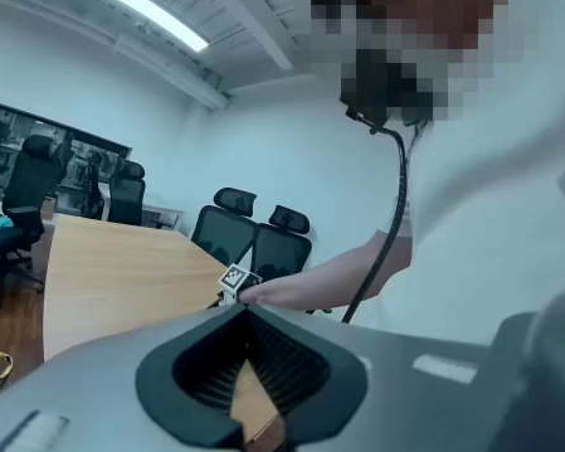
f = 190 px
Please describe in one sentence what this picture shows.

A wide-angle view past a dark gripper shows an office-like room with a light wooden table, black office chairs and a person in white, whose face is pixelated, reaching out an arm.

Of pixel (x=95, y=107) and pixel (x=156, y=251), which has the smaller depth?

pixel (x=156, y=251)

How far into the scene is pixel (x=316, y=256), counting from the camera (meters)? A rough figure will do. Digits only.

1.3

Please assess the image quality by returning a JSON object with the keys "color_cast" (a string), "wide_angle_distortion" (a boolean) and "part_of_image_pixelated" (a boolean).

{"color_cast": "bluish-green", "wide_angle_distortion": true, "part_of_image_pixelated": true}

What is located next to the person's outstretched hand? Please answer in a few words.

A black-and-white square marker

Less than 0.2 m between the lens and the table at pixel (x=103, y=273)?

No.

